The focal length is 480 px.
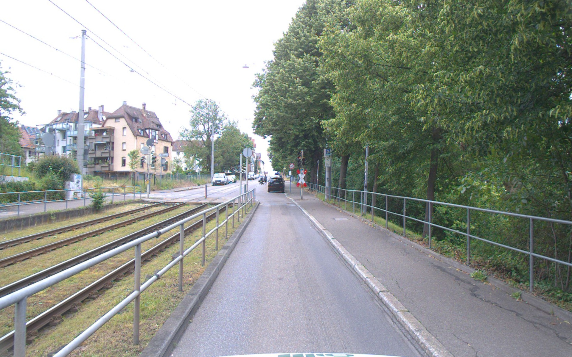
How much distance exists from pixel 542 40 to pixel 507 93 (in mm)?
890

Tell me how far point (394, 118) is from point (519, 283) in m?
6.13

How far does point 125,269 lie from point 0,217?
9382 mm

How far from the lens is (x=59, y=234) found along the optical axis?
671 inches

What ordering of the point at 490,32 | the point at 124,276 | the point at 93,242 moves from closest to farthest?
the point at 490,32
the point at 124,276
the point at 93,242

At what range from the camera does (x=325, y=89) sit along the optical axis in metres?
25.1

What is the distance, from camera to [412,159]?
13284 millimetres

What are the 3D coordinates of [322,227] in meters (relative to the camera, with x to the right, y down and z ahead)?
(1.00, 1.55, 15.07)

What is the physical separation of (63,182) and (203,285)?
24.4 metres

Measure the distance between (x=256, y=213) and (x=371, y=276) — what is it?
14.4 meters

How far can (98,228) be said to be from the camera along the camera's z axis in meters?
18.8

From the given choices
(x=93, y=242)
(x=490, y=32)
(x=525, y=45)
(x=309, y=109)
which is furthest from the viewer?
(x=309, y=109)

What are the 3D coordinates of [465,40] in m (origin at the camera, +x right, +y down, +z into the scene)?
(1.94, -1.44, 5.35)

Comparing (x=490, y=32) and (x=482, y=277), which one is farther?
(x=482, y=277)

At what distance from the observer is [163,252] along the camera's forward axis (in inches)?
550

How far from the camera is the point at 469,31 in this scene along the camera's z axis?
5276 millimetres

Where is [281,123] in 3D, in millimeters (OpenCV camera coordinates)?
(-559, -2889, 28128)

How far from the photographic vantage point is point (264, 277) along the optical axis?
7.60 metres

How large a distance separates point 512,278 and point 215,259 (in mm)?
5003

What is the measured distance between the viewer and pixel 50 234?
16.6 metres

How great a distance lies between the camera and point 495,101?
5369mm

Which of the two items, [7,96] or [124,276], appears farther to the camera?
[7,96]
